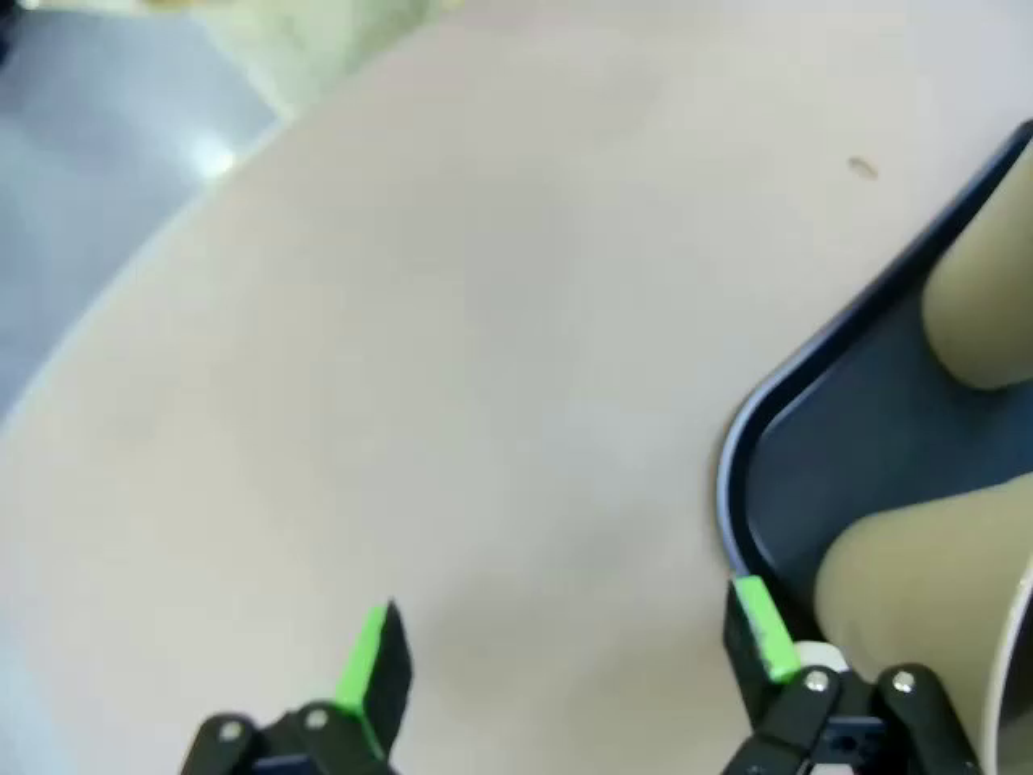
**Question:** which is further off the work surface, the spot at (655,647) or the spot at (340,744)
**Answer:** the spot at (340,744)

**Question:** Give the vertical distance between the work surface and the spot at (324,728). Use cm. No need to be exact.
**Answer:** around 16 cm

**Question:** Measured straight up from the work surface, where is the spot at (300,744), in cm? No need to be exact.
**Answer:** around 16 cm

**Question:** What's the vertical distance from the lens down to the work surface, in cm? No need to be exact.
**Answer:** around 24 cm

